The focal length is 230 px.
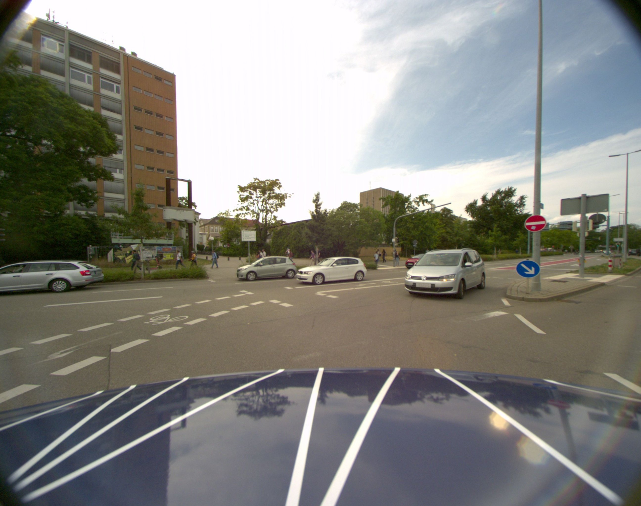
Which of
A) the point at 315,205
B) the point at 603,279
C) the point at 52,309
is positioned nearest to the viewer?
the point at 52,309

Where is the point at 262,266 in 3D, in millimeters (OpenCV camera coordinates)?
(-3708, 702, 13939)

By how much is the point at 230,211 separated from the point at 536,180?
5405 centimetres

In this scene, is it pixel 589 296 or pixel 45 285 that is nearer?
pixel 589 296

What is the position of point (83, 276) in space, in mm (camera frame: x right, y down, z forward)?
(-11211, 979, 10589)

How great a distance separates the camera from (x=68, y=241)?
23.8m

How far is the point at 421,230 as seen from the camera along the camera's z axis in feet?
118

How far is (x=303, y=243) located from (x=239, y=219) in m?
24.8

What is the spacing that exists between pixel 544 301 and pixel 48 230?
32255 mm

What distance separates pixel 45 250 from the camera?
23466mm

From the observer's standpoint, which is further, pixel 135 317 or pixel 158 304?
pixel 158 304

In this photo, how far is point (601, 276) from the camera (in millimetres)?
12880

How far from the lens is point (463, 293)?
742 cm

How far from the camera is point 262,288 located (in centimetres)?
1138

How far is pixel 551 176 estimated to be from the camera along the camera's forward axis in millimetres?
7280

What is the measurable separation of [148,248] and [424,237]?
36136 millimetres

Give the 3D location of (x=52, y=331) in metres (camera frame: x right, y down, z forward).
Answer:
(-6.26, 1.76, 5.23)

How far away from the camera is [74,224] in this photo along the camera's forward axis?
20.4 metres

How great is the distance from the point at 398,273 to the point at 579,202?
10659 millimetres

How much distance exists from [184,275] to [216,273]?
11.3 feet

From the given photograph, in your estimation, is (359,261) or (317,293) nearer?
(317,293)

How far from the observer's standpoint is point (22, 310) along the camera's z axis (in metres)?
7.41

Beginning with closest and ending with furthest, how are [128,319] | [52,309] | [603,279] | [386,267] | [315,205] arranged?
[128,319] < [52,309] < [603,279] < [315,205] < [386,267]
